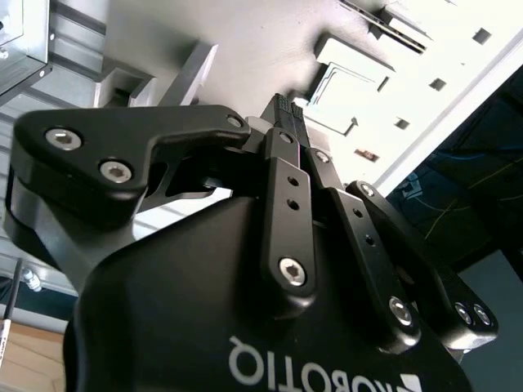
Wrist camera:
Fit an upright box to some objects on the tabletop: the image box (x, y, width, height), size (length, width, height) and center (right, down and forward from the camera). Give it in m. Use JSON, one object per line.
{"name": "white rectangular block", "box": [381, 6, 51, 41], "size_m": [0.032, 0.007, 0.027], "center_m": [0.092, -0.111, 0.209]}

